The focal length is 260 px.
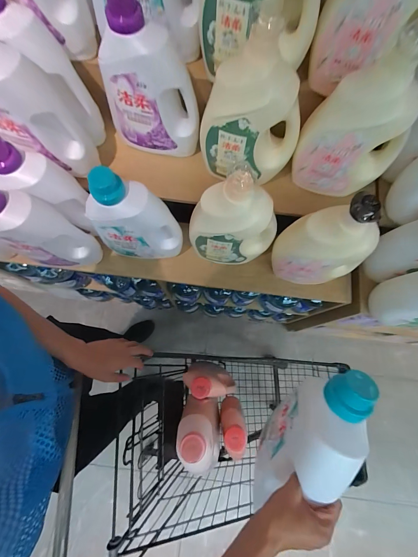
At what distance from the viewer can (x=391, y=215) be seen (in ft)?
2.29

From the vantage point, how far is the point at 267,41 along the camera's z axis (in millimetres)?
452

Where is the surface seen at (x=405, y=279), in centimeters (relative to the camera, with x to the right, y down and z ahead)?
(48.9, 0.5, 64.1)

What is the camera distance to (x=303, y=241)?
24.03 inches

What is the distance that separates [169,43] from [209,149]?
205 mm

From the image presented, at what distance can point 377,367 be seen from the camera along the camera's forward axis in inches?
58.36

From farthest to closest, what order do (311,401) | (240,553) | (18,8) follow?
(18,8) → (311,401) → (240,553)

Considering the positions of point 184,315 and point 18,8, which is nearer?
point 18,8

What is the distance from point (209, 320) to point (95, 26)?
3.914 ft

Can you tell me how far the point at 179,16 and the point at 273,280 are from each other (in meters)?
0.69

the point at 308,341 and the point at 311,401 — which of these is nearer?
the point at 311,401

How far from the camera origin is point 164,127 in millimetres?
661

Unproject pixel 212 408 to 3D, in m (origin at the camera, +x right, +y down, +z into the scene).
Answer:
(0.014, 0.494, 0.972)

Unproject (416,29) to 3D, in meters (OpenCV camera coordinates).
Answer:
(0.344, -0.411, 0.442)

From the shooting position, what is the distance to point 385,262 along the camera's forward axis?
28.60 inches

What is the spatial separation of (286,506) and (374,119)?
69.1 centimetres

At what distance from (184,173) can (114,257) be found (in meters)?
0.33

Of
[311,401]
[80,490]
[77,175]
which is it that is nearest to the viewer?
[311,401]

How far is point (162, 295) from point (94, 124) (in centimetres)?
58.7

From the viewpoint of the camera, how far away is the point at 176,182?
746 mm

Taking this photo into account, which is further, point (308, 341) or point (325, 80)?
point (308, 341)

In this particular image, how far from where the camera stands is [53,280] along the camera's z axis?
3.237 feet

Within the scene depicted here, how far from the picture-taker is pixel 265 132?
56.8 cm
